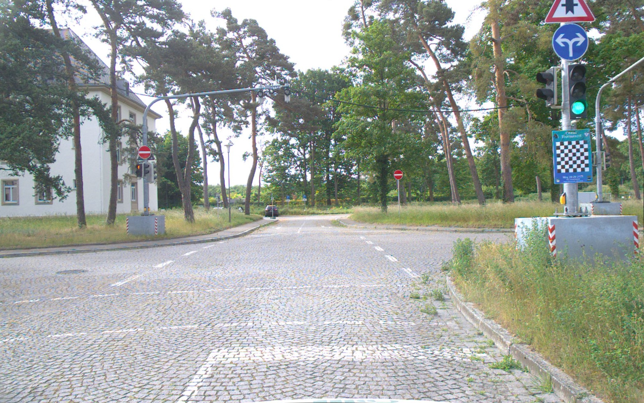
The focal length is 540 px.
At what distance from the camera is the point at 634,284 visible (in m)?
5.40

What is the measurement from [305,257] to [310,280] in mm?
4474

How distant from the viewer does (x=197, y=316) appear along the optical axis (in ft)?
24.7

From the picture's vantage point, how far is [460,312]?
7.55m

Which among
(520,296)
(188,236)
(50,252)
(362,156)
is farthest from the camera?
(362,156)

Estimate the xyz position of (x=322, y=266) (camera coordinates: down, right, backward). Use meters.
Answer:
(1.56, -0.10, -12.97)

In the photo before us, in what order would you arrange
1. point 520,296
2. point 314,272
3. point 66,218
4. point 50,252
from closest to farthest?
point 520,296 < point 314,272 < point 50,252 < point 66,218

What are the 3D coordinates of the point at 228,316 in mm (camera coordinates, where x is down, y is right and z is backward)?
(1560, -1375, -7532)

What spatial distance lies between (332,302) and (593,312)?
4.04m

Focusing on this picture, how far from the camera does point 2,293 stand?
11.1 metres

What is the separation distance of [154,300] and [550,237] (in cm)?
655

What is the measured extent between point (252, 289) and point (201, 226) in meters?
22.3

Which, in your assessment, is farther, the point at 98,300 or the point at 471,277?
the point at 98,300

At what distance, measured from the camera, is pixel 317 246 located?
18.9m

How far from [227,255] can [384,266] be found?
5859mm

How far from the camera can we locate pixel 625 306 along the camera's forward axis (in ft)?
17.0

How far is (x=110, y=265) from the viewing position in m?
14.8

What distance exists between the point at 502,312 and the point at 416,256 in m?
8.35

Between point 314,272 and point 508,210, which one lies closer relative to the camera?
point 314,272

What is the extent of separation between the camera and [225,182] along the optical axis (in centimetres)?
6163

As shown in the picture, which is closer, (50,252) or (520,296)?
(520,296)

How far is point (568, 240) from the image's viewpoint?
734cm

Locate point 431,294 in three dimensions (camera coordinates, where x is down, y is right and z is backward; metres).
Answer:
(1.49, 1.71, -8.84)
